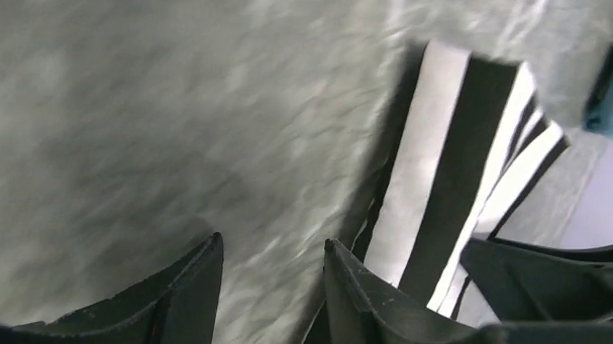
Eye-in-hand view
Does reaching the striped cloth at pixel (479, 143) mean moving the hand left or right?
Right
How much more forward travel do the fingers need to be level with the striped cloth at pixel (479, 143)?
0.048 m
